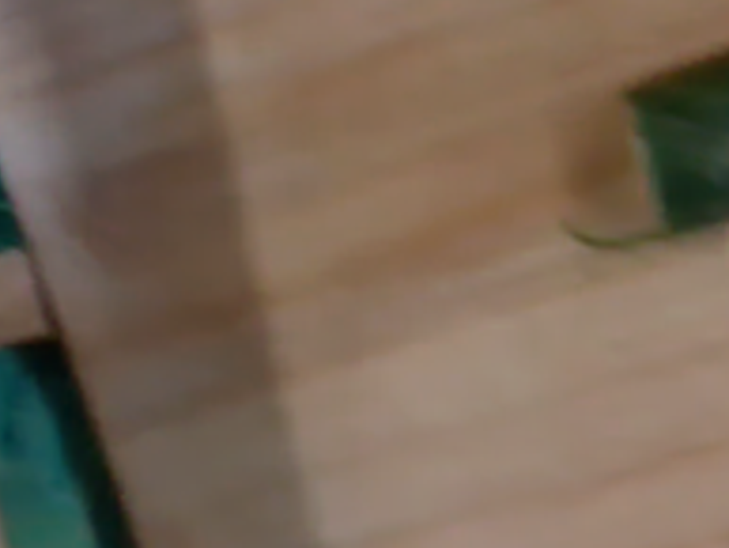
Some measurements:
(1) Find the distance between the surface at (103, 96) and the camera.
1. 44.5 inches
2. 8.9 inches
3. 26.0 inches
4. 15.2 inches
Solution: 4.
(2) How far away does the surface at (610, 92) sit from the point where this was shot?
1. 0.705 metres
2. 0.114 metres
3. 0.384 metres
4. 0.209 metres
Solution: 3.
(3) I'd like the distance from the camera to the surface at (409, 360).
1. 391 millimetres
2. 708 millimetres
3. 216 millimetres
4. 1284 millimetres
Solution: 1.
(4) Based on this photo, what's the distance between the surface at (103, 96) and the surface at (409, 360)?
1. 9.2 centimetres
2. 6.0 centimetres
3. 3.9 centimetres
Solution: 1.
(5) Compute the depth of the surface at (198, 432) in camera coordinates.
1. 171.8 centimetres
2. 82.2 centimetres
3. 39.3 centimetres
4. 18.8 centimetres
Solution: 3.
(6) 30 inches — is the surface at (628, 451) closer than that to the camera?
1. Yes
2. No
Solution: 1.
